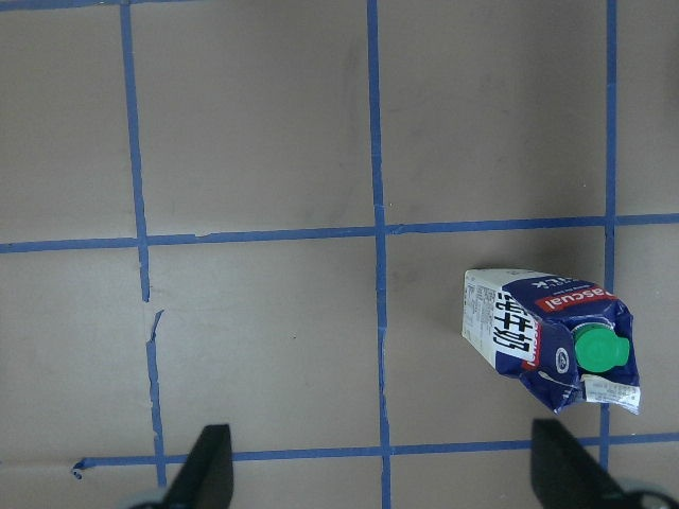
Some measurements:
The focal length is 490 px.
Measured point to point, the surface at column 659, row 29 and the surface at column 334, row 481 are 58 centimetres apart.
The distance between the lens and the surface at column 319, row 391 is 53 centimetres.
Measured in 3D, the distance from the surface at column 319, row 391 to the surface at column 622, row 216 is 37 centimetres.
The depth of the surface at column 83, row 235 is 51 centimetres.
